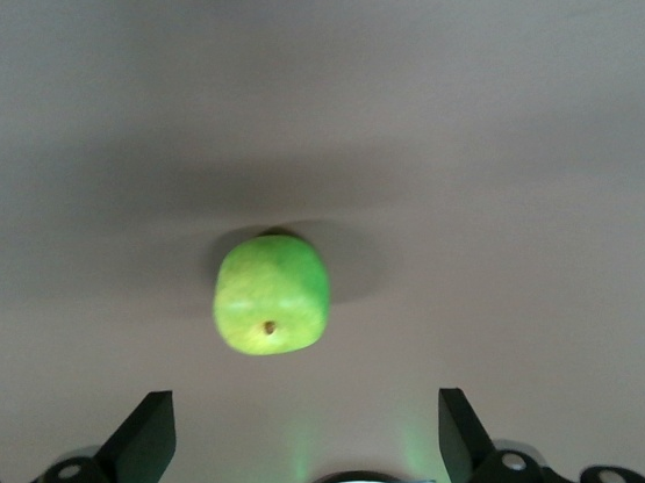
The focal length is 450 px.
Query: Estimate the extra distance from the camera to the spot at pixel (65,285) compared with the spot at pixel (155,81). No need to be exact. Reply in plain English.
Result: 98 millimeters, approximately.
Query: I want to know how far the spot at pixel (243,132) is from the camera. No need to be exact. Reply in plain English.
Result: Its depth is about 278 millimeters.
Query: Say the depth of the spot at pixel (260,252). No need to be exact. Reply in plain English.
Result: I'd estimate 290 millimeters.
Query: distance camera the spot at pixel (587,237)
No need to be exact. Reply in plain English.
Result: That's 317 millimeters.
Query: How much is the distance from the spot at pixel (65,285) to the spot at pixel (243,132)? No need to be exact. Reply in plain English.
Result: Close to 201 millimeters.
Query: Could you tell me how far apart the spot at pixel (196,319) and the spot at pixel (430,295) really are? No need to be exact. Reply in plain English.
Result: Roughly 193 millimeters in a straight line.
